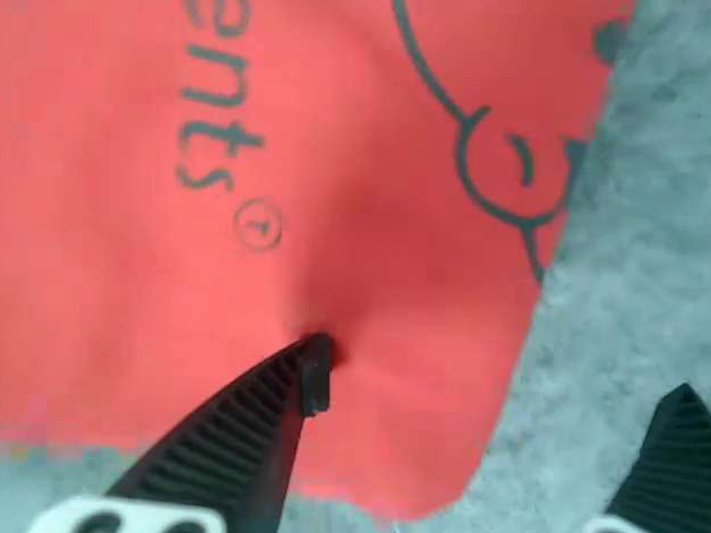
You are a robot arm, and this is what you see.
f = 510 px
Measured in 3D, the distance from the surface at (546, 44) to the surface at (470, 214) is 43 mm.
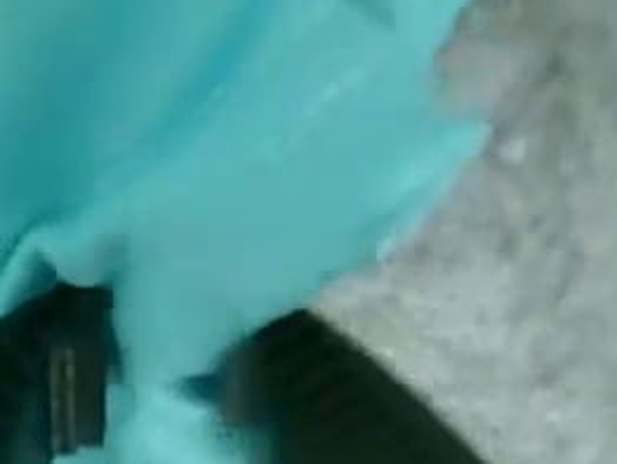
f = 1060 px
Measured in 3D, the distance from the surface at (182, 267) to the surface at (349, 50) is 29 mm.
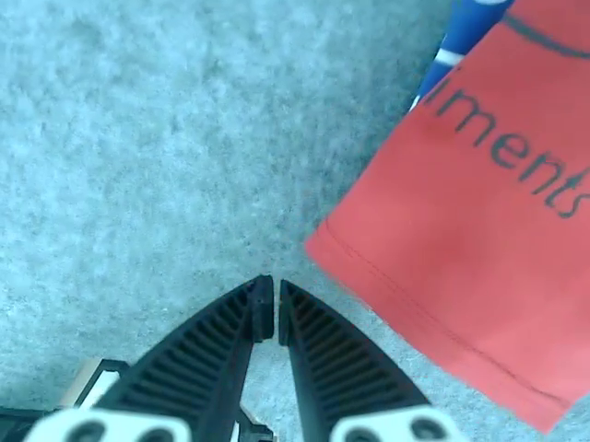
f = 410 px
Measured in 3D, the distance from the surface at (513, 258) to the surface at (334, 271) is 70 mm.
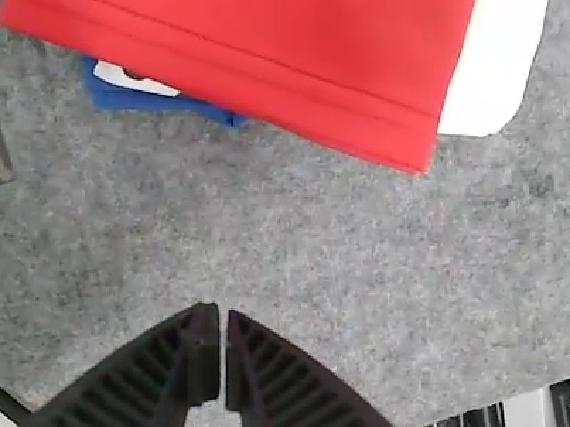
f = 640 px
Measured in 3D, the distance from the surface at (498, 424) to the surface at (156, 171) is 1107 mm.
